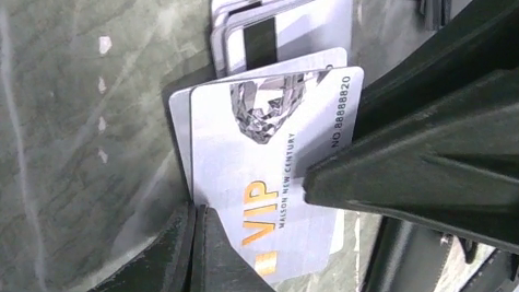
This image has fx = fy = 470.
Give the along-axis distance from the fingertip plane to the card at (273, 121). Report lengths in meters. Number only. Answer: 0.017
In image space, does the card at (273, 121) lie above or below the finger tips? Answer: above
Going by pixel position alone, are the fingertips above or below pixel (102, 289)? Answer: above
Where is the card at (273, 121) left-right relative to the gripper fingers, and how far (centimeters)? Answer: right 2.2
